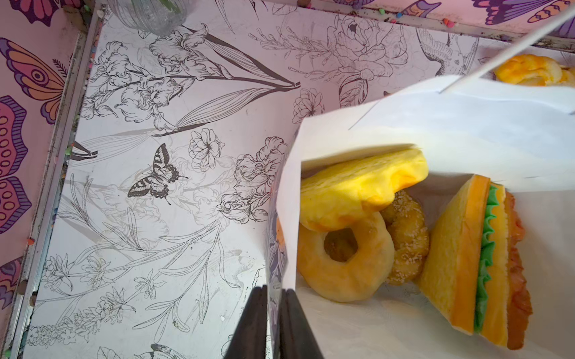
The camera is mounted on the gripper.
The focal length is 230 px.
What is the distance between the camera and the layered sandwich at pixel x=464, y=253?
7.7 inches
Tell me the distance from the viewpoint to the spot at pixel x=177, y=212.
13.3 inches
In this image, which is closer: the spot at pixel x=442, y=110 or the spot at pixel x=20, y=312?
the spot at pixel x=442, y=110
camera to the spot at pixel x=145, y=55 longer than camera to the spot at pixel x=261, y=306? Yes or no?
yes
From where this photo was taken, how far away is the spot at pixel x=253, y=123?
14.1 inches
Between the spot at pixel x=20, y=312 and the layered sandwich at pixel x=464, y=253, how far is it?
22.3 inches
